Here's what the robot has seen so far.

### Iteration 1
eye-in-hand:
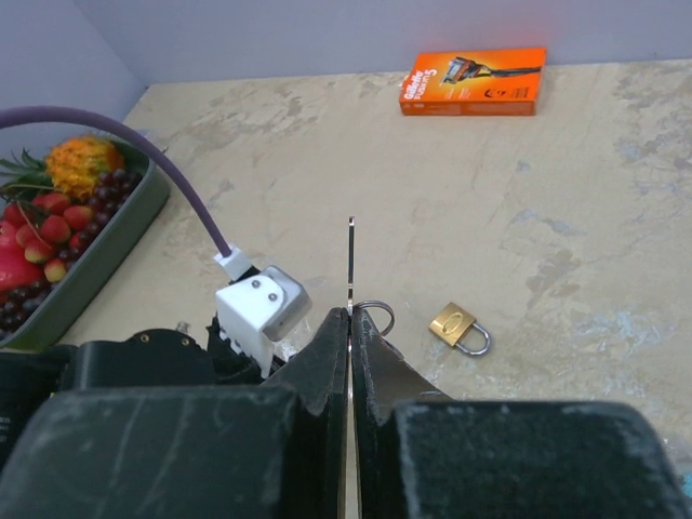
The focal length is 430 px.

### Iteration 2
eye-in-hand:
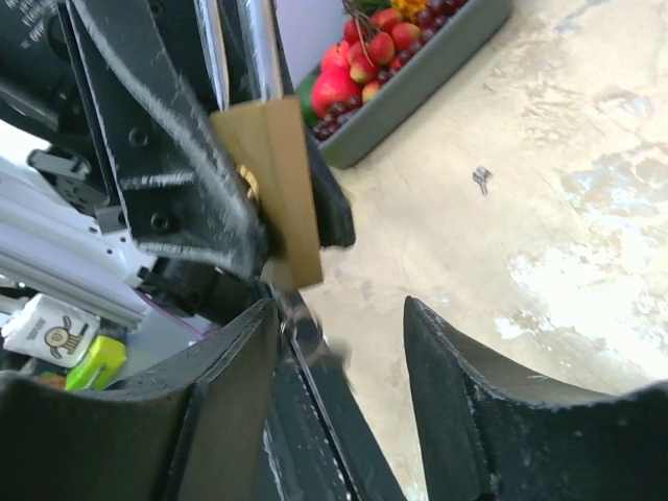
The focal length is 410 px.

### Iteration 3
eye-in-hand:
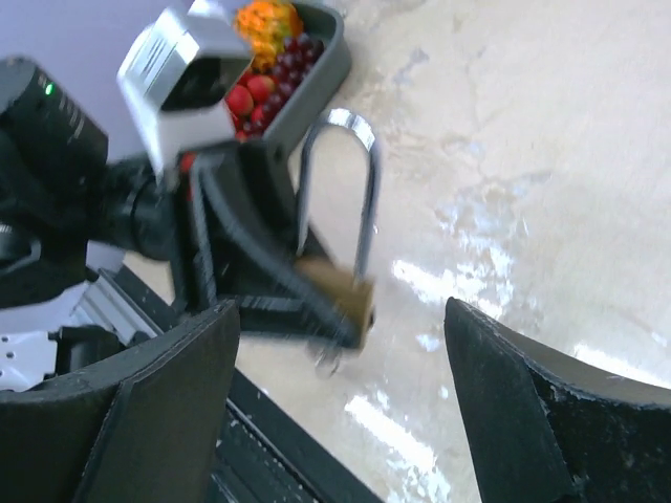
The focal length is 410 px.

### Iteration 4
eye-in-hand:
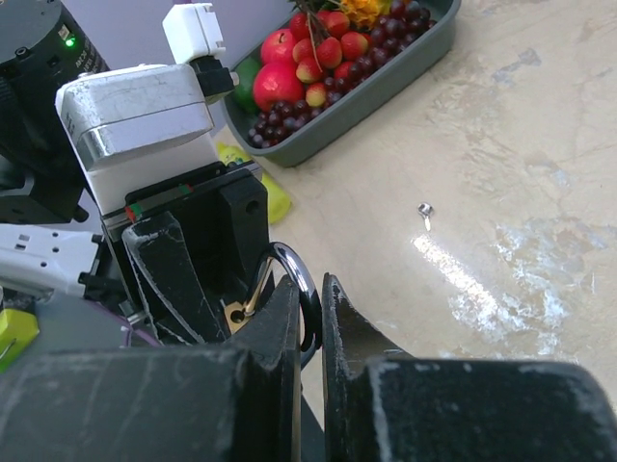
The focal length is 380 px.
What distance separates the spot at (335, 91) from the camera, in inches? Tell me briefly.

Its depth is about 20.9 in.

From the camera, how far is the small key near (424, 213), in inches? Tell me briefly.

About 16.7 in from the camera.

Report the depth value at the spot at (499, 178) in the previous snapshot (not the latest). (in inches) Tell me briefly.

Estimated at 16.3 in.

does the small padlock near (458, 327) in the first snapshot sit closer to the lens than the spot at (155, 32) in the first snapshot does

Yes.

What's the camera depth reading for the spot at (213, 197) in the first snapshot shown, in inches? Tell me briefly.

25.1 in or so.

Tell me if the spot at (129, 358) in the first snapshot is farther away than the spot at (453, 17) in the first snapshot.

No.

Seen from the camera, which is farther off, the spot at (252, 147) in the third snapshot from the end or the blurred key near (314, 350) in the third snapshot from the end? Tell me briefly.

The blurred key near (314, 350) in the third snapshot from the end is deeper.

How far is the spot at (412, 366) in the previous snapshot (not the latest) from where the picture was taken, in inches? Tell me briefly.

That's 15.3 in.

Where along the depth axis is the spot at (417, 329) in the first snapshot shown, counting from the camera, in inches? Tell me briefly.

It's about 17.1 in away.

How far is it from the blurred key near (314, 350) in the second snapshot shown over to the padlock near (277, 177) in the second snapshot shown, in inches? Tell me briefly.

Roughly 14.6 in.

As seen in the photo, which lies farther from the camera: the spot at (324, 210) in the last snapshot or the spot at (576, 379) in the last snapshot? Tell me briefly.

That would be the spot at (324, 210) in the last snapshot.

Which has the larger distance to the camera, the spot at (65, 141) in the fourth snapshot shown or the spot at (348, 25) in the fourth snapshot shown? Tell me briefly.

That would be the spot at (348, 25) in the fourth snapshot shown.

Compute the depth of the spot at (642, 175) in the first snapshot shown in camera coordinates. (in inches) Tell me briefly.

That's 17.4 in.

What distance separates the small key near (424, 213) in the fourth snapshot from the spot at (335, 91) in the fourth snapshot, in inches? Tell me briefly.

Close to 8.9 in.

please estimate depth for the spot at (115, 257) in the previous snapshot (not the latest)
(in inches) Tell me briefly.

Its depth is about 28.3 in.

